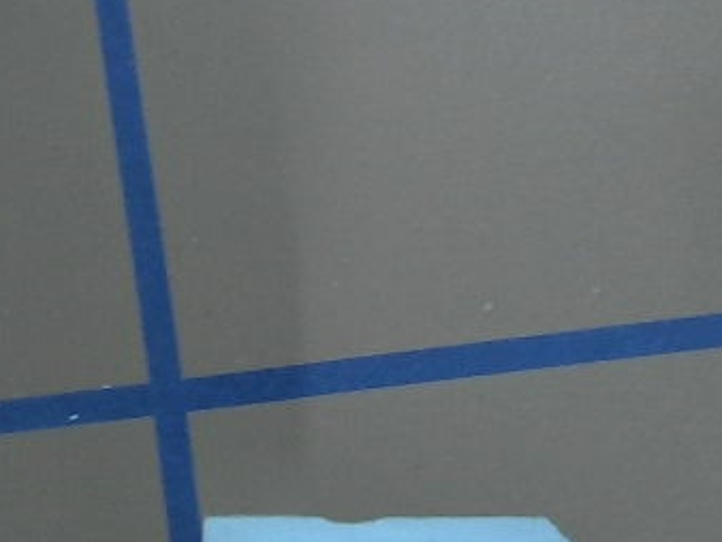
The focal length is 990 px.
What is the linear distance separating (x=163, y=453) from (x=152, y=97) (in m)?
0.107

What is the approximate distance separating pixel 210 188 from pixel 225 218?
0.033ft

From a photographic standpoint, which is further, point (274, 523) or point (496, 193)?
point (496, 193)

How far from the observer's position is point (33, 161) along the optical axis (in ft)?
0.969

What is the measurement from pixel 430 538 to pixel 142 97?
0.173 meters

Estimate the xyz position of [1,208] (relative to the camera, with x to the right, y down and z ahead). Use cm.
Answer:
(-10.9, -1.9, 29.5)

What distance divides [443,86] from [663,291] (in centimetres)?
8.9

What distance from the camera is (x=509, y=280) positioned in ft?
0.972

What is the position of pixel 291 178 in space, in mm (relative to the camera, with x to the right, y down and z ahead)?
(-21, -28, 296)

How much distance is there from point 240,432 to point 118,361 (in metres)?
0.042

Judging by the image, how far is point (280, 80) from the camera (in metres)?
0.297

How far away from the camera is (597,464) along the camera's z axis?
29.5 cm

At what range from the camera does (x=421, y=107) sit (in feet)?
0.974

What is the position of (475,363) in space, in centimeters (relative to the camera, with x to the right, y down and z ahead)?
(3.4, 2.7, 29.6)

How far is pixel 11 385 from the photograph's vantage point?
294 mm

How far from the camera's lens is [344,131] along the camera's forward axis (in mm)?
296

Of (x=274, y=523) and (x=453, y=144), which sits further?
(x=453, y=144)

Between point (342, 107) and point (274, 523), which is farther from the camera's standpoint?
point (342, 107)

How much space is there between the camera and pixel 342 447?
295 mm

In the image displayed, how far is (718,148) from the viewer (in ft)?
0.977
